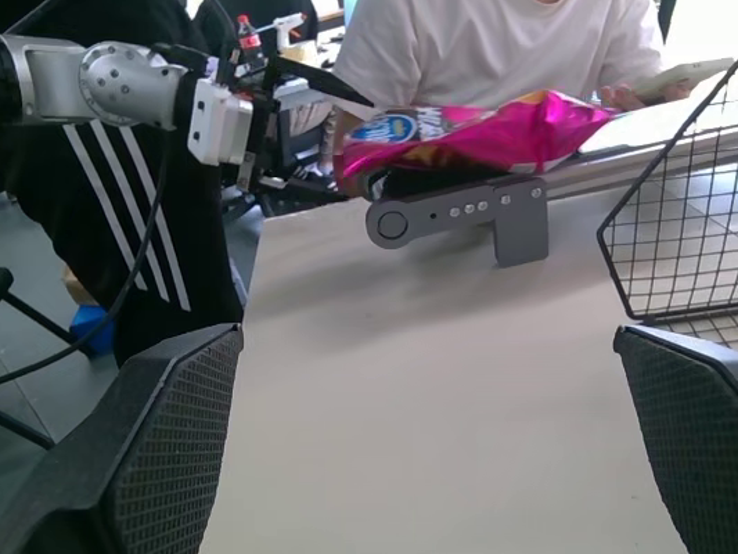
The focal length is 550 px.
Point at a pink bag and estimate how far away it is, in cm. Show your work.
Pixel: (528, 136)
Edge pixels: (347, 137), (596, 130)
Apparent span = √((596 - 347)² + (137 - 130)²) = 249 px
Actual span ≈ 18.4 cm
Depth = focal length × actual span / apparent span = 550 × 18.4 / 249 = 40.6 cm
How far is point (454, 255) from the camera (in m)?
0.450
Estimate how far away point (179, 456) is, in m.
0.071
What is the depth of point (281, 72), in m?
0.385
